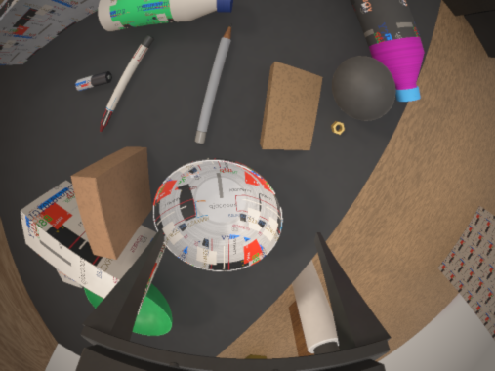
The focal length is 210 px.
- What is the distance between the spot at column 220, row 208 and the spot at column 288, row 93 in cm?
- 15.1 cm
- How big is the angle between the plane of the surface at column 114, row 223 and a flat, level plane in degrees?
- 90°
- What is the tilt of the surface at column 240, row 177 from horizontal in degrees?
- 43°
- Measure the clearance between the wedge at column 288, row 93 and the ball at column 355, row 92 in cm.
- 1.4 cm
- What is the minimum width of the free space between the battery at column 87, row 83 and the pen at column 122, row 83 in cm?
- 1.2 cm
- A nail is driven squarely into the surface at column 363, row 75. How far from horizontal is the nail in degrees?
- 54°
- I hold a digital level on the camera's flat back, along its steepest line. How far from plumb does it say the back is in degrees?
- 67°
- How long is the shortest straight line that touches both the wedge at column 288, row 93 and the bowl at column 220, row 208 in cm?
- 2.2 cm
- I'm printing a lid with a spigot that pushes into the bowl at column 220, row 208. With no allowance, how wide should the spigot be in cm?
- 12.6 cm
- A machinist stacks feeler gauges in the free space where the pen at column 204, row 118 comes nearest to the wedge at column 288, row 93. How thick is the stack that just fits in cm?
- 4.7 cm
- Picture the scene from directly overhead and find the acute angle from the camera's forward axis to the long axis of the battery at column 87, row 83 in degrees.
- 86°
